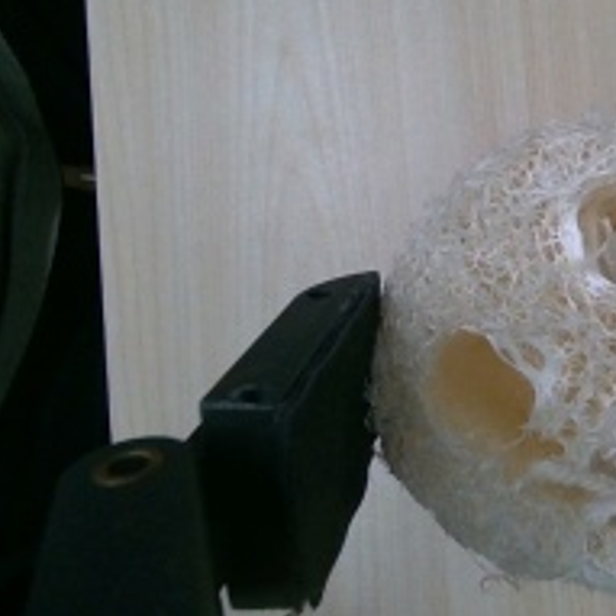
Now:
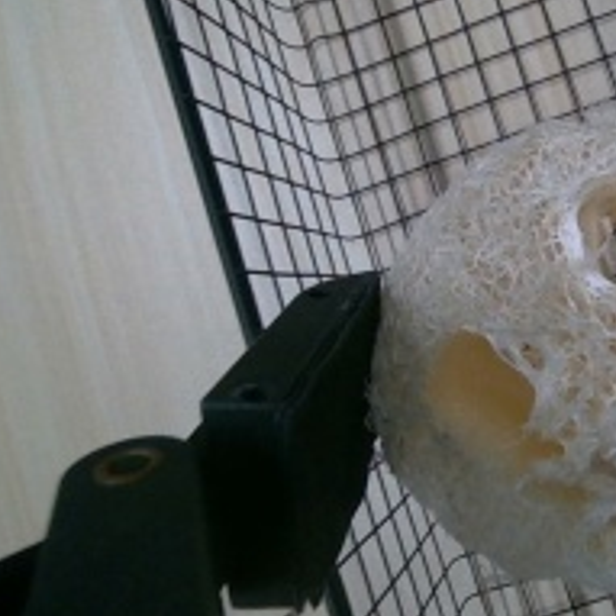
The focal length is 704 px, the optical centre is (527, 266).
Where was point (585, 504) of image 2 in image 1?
moved
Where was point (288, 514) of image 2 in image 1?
on the gripper
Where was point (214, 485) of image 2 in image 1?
on the gripper
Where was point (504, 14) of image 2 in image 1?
out of view
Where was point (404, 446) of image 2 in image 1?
on the gripper
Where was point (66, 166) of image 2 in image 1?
out of view
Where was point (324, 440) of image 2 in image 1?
on the gripper
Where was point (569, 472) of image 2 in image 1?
moved
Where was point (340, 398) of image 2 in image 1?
on the gripper
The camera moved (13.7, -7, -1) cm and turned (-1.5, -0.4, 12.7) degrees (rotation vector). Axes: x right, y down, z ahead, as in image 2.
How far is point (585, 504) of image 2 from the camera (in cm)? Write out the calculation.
Same point in image 1: it moved, so can't triangulate
Depth by eye ≈ 7.9 cm
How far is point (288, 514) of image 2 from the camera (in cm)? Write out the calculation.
Same point in image 1: it moves with the camera, so can't triangulate
Depth by eye ≈ 6.8 cm
